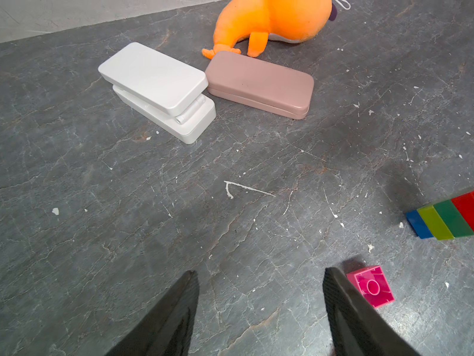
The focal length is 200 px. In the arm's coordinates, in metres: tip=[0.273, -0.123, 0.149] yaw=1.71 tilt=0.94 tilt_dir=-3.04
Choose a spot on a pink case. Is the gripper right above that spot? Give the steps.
Pink case: at (261, 84)
Spot straight below the gripper: (255, 280)
Error right in the image ≈ 0.005 m
Error up in the image ≈ 0.237 m
Image right, in the arm's axes = (cos(yaw), sin(yaw)) = (cos(1.71), sin(1.71)) = (-0.139, 0.990)
Image up, in the arm's axes = (-sin(yaw), cos(yaw)) = (-0.990, -0.139)
Move = error right × image right + error up × image up = 0.005 × (-0.139, 0.990) + 0.237 × (-0.990, -0.139) = (-0.235, -0.028) m
Target = tip + move = (0.273, -0.123) + (-0.235, -0.028) = (0.038, -0.151) m
Length of the move = √((-0.235)² + (-0.028)²) = 0.237 m
Lined up (within 0.02 m)? 0.237 ≥ 0.02, so no
